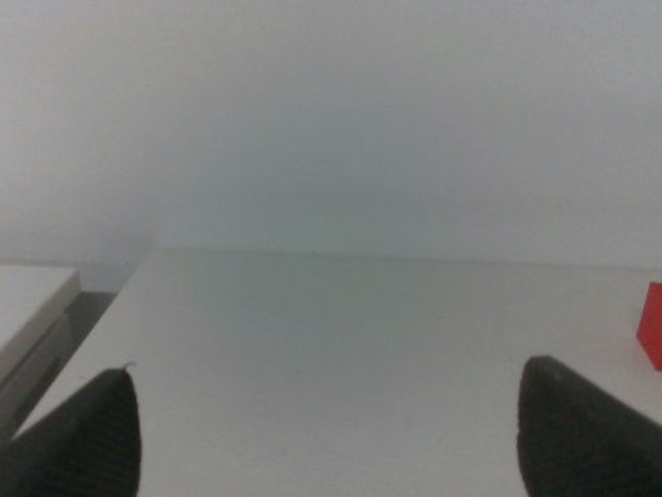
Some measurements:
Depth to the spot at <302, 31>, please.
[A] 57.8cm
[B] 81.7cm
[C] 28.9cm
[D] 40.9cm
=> A
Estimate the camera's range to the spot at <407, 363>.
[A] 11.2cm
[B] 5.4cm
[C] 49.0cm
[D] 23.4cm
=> C
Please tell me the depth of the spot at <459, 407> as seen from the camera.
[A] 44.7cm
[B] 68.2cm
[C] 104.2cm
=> A
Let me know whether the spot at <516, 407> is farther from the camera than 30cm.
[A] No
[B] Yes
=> B
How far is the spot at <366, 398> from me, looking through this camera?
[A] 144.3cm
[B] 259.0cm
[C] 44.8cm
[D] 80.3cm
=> C
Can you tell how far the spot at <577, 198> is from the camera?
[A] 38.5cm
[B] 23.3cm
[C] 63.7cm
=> C
